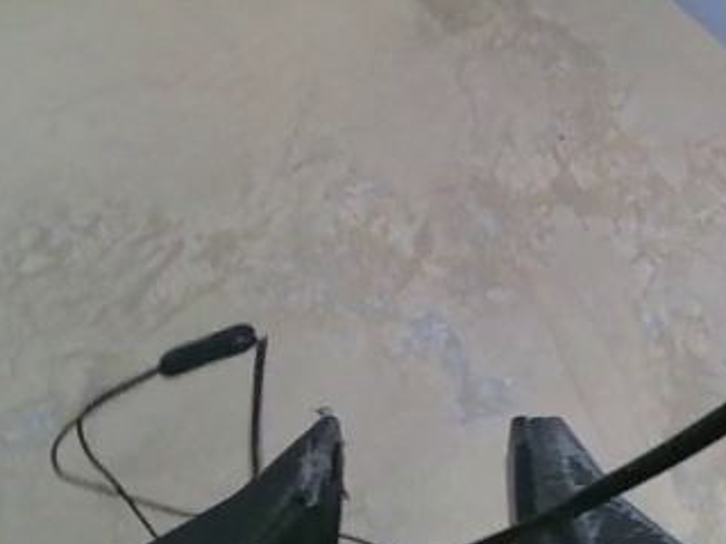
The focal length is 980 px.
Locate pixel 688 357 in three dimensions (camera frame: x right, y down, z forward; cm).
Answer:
(16.2, 4.2, 46.7)

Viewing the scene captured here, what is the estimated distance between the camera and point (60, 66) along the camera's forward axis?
16.93 inches

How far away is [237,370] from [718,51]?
1.357ft

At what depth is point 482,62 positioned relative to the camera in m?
0.53

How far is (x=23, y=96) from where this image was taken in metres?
0.42

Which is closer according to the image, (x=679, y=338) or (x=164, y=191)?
(x=164, y=191)

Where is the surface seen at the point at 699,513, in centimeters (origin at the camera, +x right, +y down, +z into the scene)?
(15.0, 10.8, 41.9)

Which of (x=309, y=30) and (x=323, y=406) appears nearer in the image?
(x=323, y=406)

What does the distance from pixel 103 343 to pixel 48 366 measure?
20 millimetres

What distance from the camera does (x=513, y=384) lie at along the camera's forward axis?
0.42 metres

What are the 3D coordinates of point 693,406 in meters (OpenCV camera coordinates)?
(0.158, 0.065, 0.451)

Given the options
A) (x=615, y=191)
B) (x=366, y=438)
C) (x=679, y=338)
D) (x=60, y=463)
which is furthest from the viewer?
(x=615, y=191)

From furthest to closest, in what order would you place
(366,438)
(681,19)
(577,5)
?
(681,19)
(577,5)
(366,438)

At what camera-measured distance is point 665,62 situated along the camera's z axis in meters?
0.59

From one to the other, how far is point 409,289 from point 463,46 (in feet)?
0.55

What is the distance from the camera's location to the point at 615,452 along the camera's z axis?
0.42 m

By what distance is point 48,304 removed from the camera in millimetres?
371

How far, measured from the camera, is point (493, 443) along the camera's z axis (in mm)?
402

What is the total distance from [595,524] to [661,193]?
1.473 feet

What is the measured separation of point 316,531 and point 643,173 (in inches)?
17.54

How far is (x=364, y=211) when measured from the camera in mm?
445

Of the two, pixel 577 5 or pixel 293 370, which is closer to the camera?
pixel 293 370

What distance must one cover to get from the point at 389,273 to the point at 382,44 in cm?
14.2
